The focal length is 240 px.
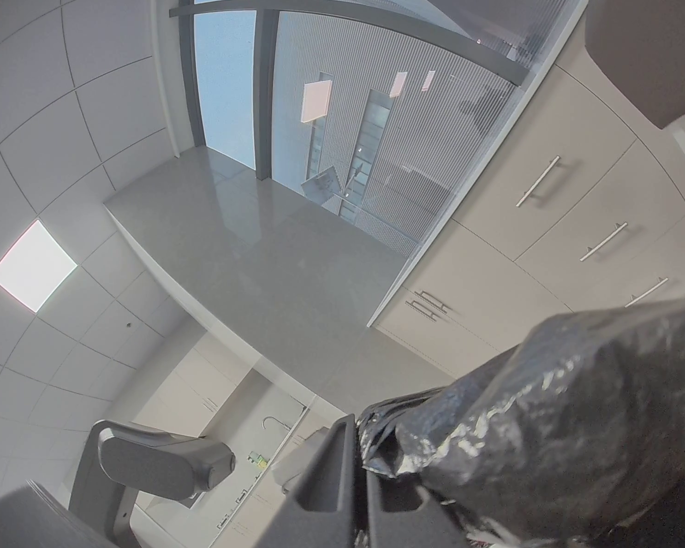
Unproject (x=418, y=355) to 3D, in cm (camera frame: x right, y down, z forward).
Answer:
(39.8, 42.6, 116.5)

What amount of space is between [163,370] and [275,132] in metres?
2.770

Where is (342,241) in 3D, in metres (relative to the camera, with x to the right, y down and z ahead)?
(-0.003, -0.208, 1.507)

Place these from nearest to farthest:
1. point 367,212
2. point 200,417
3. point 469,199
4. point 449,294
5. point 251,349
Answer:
point 469,199 → point 449,294 → point 251,349 → point 367,212 → point 200,417

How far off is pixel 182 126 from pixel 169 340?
235.9cm

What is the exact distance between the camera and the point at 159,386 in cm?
217.4

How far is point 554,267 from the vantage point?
0.493 m

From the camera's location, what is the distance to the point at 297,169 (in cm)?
155.5

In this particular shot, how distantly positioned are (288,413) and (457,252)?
2.477m

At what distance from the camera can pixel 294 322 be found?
45.94 inches

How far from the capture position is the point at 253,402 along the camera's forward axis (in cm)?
234.2

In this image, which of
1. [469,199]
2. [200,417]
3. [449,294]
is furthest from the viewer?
[200,417]

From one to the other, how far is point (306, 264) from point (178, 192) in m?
1.163

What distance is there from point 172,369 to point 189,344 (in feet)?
1.170

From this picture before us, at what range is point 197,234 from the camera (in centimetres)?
135.5

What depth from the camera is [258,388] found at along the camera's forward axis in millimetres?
2437

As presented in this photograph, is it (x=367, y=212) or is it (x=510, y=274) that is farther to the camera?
(x=367, y=212)

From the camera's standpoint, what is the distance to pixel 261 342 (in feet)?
3.543

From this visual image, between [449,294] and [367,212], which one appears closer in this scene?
[449,294]

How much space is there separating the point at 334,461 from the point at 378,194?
4.555 ft

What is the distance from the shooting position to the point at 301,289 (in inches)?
50.20

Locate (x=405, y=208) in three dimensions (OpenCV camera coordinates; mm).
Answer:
(349, -370, 1288)

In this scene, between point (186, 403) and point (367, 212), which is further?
point (186, 403)
